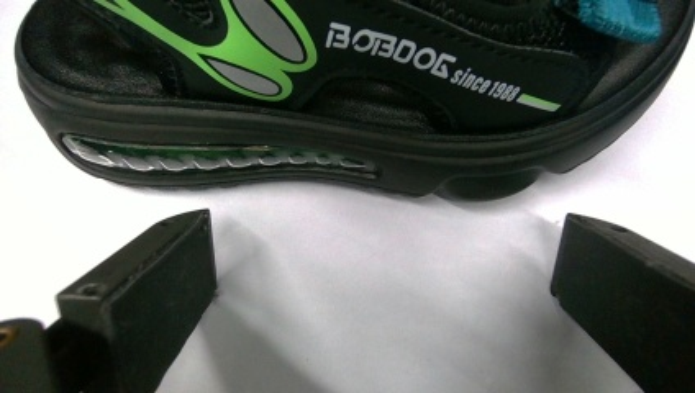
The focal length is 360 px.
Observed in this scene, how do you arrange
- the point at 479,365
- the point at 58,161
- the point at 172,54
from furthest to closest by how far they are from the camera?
the point at 58,161 > the point at 479,365 > the point at 172,54

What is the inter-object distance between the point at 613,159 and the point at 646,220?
2.4 cm

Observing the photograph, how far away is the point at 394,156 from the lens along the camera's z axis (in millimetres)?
79

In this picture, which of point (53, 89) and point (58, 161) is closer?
point (53, 89)

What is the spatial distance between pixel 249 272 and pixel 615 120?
0.360 ft

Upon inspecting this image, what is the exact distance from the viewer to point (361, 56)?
7.6 centimetres

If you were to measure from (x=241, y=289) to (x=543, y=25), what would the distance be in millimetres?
104

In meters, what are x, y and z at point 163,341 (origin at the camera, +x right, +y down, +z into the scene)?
(-0.033, 0.026, 0.063)

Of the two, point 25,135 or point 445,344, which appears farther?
point 25,135

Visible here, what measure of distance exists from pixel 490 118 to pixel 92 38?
9.3cm

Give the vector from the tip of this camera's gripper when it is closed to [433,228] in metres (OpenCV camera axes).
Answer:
(0.020, 0.004, 0.006)

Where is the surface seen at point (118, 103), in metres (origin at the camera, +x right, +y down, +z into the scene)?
(-0.047, -0.019, 0.074)

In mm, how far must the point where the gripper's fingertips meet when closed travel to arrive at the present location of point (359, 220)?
5

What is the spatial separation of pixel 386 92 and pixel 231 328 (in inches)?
3.14

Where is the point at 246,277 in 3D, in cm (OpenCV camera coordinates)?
(-3.0, 2.5, 10.7)

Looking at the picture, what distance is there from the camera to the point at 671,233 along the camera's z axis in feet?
0.39

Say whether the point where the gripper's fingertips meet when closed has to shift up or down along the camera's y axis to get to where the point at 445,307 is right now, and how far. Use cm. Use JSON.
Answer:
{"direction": "down", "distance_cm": 2.7}

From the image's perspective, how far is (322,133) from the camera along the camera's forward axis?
0.252 feet

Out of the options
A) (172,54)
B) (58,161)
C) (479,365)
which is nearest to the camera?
(172,54)

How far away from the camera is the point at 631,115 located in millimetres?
87

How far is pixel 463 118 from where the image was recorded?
7.9 cm

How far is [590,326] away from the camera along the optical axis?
7.9 centimetres

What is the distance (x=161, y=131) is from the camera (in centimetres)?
7.7

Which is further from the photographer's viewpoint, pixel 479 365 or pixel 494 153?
pixel 479 365

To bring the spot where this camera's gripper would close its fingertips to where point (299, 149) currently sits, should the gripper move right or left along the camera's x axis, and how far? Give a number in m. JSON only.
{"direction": "left", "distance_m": 0.020}

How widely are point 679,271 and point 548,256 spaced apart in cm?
5.4

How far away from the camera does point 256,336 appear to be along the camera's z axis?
10.3 cm
